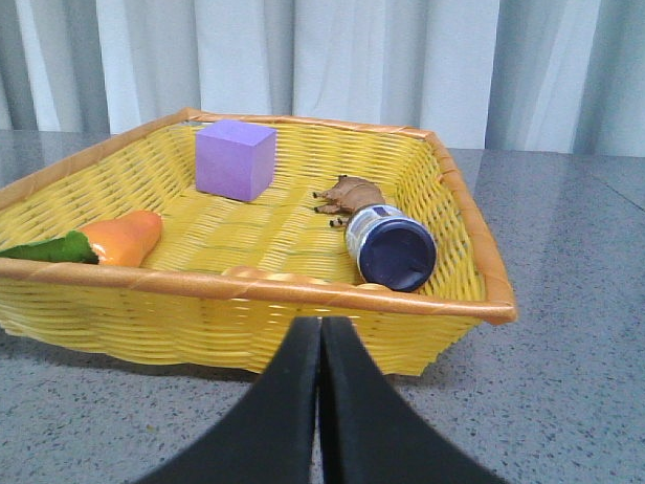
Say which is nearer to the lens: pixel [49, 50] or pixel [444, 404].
pixel [444, 404]
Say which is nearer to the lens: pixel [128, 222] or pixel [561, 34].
pixel [128, 222]
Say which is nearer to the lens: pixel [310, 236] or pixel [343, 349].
pixel [343, 349]
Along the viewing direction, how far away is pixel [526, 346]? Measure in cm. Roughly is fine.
32
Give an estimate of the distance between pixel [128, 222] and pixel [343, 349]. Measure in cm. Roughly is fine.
30
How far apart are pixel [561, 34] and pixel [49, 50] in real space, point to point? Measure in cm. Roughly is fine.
68
